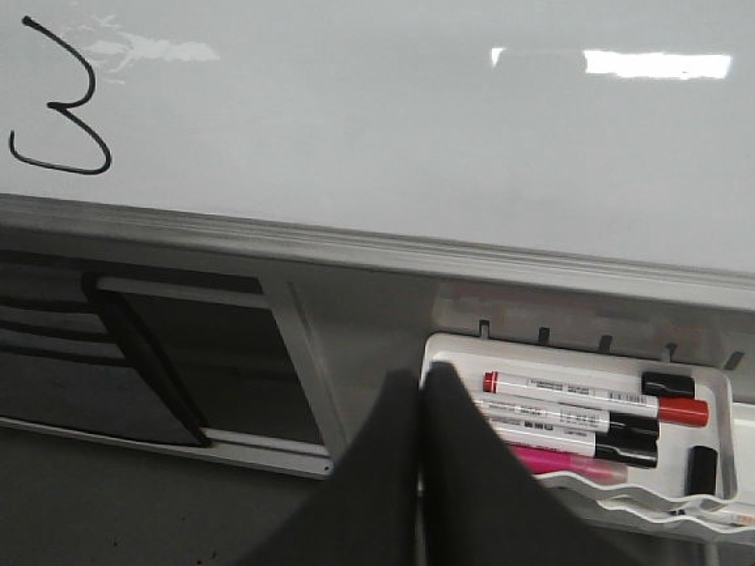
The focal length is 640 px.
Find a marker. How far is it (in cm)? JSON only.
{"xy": [673, 409], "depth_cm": 41.5}
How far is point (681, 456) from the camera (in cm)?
40.5
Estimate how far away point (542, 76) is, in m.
0.288
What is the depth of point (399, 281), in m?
0.339
